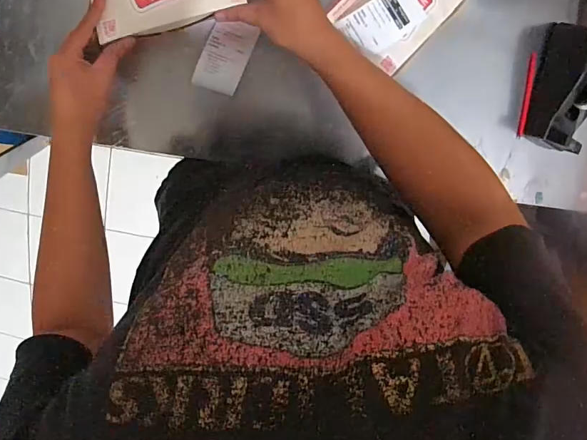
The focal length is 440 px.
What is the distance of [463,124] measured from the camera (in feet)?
6.67

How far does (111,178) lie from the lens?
137.7 cm

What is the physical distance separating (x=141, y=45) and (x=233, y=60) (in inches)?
4.70

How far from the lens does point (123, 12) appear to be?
0.41 m

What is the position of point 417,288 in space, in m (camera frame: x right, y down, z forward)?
(0.077, 0.044, 0.263)

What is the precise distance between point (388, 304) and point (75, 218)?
0.33m

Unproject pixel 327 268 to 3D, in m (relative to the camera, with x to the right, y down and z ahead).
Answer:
(0.022, 0.031, 0.281)

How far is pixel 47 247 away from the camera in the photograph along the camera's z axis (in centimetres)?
41.7

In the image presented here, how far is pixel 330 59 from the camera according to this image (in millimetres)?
408

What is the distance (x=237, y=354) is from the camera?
0.23m

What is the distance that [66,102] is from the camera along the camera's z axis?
40.8 centimetres

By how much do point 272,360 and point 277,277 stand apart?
0.214ft

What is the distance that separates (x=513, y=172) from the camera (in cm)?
66.1

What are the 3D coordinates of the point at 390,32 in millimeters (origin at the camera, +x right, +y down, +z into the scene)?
(118, -215, 474)

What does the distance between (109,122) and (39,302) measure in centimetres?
25.3

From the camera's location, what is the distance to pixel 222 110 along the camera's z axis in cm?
54.6
